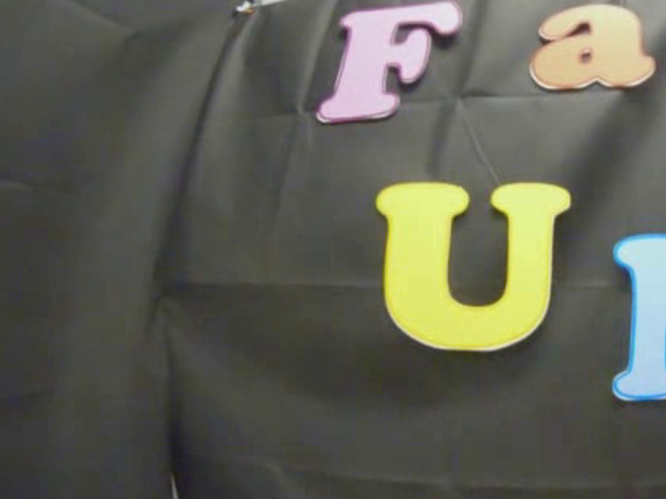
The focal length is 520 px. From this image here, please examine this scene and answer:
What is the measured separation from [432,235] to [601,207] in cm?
30.8

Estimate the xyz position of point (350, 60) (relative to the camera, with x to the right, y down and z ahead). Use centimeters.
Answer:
(0.1, -47.8, 111.3)

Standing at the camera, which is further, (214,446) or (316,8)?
(316,8)

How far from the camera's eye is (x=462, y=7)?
1.030 metres

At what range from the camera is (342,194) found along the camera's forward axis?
101.8 cm

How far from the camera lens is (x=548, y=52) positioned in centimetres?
91.0

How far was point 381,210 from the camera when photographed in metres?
0.972

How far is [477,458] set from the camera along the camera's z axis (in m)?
0.802

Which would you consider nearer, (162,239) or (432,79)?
(432,79)

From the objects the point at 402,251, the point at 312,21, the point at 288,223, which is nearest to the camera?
the point at 402,251

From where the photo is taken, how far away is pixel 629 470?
0.676 m

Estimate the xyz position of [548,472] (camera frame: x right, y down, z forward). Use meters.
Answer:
(0.335, 0.439, 0.743)

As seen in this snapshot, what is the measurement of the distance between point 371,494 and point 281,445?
0.206m

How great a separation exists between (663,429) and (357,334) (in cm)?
57.8

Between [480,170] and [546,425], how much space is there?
21.13 inches

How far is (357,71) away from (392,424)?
825 millimetres

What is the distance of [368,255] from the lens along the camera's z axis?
0.962 meters

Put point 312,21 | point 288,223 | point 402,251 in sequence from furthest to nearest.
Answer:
point 312,21 → point 288,223 → point 402,251

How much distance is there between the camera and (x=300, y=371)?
0.968m

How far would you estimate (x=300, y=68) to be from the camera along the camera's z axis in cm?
115.7

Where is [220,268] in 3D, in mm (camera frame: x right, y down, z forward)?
(-247, 41, 1090)

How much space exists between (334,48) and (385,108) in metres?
0.261
